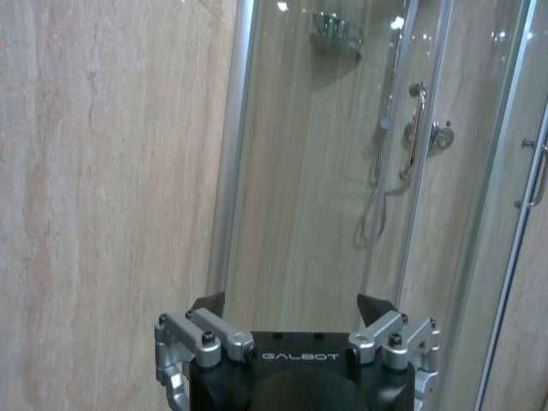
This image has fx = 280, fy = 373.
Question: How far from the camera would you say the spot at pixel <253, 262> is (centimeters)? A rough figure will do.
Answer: Approx. 74 cm.

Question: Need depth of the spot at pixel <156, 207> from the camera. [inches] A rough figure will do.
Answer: Approx. 21 in.

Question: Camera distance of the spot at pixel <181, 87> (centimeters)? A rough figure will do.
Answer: Approx. 54 cm.

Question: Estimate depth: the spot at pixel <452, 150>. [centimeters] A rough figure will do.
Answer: Approx. 67 cm.

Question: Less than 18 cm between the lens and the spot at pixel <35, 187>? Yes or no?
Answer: No.

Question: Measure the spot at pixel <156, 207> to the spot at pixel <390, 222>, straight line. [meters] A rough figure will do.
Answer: Approx. 0.50 m.

